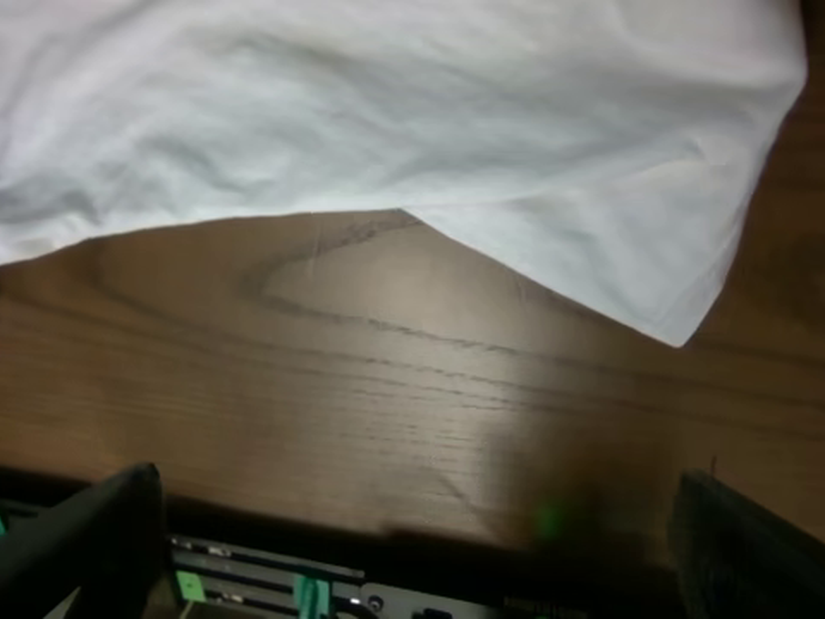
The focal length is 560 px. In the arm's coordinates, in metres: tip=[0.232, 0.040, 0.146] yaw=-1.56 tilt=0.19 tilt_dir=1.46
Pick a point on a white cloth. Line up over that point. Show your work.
White cloth: pixel (561, 122)
Going straight down, the gripper lands at: (488, 246)
Error right in the image ≈ 0.026 m
Error up in the image ≈ 0.051 m
Image right, in the arm's axes = (cos(yaw), sin(yaw)) = (cos(-1.56), sin(-1.56)) = (0.011, -1.000)
Image up, in the arm's axes = (-sin(yaw), cos(yaw)) = (1.000, 0.011)
Move = error right × image right + error up × image up = 0.026 × (0.011, -1.000) + 0.051 × (1.000, 0.011) = (0.051, -0.025) m
Target = tip + move = (0.232, 0.040) + (0.051, -0.025) = (0.283, 0.015) m
Distance to move = √(0.051² + (-0.025)²) = 0.057 m
Lined up already (within 0.02 m)? 0.057 ≥ 0.02, so no
